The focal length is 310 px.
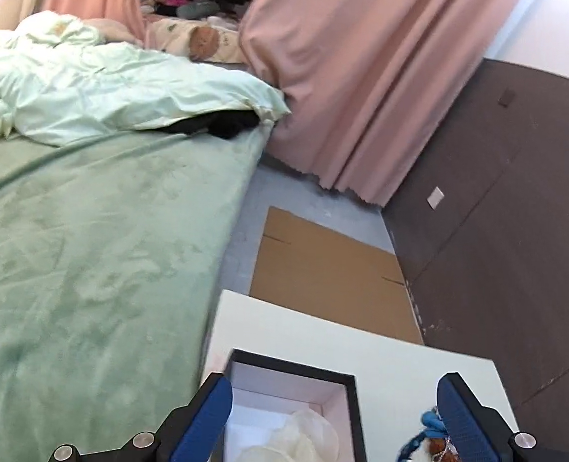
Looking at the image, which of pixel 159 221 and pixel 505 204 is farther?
pixel 505 204

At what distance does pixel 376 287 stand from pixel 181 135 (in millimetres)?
968

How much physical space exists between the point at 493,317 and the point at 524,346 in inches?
6.37

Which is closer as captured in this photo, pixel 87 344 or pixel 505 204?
pixel 87 344

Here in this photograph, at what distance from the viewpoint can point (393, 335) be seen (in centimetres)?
103.0

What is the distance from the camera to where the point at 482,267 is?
913 millimetres

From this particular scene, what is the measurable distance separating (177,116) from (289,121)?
1.03 m

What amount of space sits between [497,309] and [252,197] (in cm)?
111.0

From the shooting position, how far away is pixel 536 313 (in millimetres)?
629

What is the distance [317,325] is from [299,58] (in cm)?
138.8

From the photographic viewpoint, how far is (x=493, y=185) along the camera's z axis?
99.4 centimetres

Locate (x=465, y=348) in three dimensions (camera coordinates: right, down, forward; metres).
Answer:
(0.591, 0.372, 0.844)

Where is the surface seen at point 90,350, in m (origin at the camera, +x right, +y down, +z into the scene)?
(-0.173, 0.091, 0.218)

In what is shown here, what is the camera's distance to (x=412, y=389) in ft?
1.01

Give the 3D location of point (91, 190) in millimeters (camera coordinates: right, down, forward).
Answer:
(-277, -71, 384)

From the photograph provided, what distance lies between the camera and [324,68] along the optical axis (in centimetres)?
139.7

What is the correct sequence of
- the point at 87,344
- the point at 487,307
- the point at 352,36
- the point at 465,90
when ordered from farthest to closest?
the point at 465,90 > the point at 352,36 > the point at 487,307 > the point at 87,344

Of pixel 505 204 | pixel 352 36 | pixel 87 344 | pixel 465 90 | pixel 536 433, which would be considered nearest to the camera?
pixel 87 344

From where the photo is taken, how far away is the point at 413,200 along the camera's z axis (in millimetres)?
1538

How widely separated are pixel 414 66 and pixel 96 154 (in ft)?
4.65

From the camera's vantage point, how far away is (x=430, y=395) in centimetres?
30.8

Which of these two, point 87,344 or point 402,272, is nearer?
point 87,344

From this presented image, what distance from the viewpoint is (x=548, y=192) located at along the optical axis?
72.4 cm
